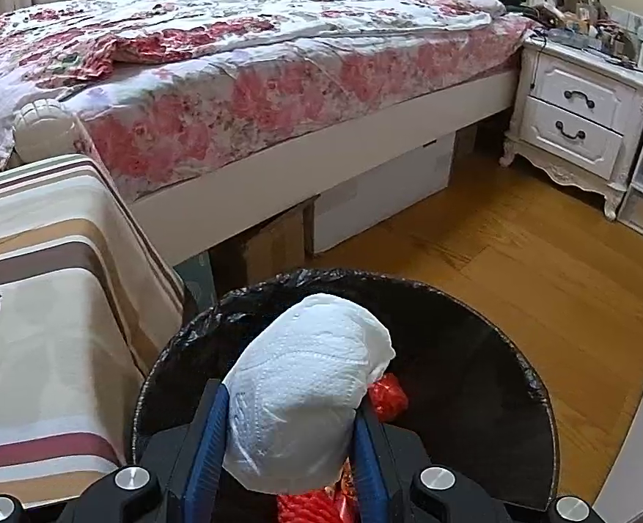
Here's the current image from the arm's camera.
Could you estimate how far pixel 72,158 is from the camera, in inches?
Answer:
I'd say 15.1in.
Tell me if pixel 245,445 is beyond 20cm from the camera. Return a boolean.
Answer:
false
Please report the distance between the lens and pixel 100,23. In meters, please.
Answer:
Around 1.103m.
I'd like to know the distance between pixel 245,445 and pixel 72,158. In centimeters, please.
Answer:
Roughly 38.8cm in a straight line.
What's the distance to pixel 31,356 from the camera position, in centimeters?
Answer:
About 19.9cm.
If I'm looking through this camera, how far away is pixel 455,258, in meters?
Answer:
I'd say 1.268m.
